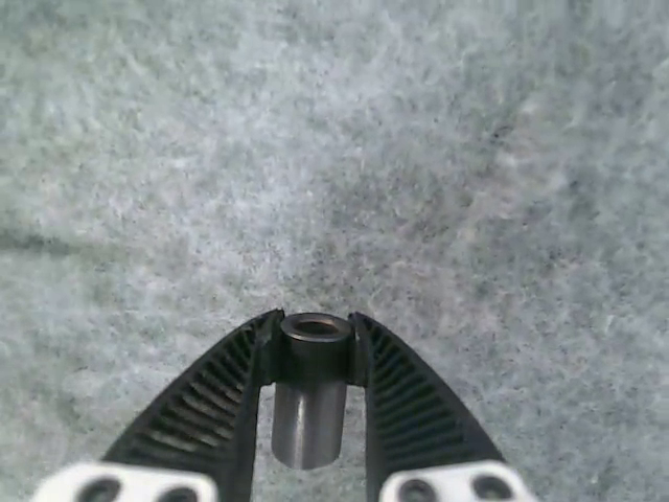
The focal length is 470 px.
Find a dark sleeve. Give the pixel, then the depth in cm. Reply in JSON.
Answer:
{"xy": [310, 413], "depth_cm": 11.9}

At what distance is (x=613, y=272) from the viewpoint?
5.41 inches

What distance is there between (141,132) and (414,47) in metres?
0.08

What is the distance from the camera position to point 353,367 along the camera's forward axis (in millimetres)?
122

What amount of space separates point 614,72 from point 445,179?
51 millimetres

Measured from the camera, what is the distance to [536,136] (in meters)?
0.13

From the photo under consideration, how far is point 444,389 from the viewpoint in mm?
98

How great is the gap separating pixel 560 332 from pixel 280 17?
12.0 cm

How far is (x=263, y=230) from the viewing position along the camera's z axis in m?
0.14

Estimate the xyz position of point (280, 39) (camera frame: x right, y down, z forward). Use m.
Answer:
(-0.013, -0.056, 0.126)

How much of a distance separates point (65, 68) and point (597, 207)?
15.2 cm

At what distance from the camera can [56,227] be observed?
139mm

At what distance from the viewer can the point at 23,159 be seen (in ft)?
0.44

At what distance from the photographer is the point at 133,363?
0.15m

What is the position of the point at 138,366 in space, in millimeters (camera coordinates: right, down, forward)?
(-59, 37, 147)
